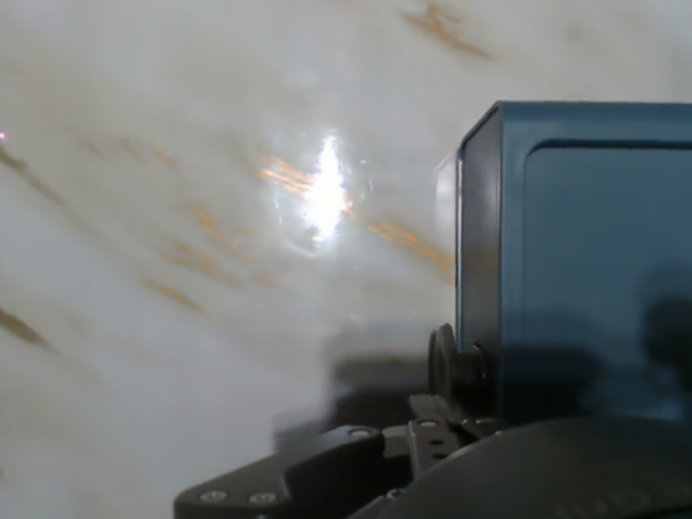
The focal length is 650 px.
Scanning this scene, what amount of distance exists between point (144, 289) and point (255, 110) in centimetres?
9.8

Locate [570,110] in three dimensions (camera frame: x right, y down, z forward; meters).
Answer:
(0.075, -0.050, 0.224)

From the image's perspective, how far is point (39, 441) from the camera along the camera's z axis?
0.297 m

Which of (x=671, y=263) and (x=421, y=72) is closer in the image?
(x=671, y=263)

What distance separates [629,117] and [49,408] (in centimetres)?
27.0

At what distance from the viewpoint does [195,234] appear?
0.300 meters

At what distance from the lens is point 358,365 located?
0.302 m

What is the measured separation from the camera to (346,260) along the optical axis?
302mm

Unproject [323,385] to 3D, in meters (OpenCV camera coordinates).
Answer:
(-0.010, 0.058, 0.301)

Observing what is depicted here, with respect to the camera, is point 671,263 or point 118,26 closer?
point 671,263

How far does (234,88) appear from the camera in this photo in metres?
0.301

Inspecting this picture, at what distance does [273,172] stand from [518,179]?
122mm

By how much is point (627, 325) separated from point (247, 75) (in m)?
0.193

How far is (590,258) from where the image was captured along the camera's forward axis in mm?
227

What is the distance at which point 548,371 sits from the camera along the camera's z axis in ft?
0.743

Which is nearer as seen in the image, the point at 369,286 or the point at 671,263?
the point at 671,263

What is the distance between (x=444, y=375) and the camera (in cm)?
24.3

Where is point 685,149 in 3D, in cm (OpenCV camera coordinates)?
(11.5, -3.8, 22.7)

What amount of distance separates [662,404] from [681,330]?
26 millimetres

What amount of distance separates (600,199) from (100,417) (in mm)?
232

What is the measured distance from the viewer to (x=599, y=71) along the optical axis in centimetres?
30.6
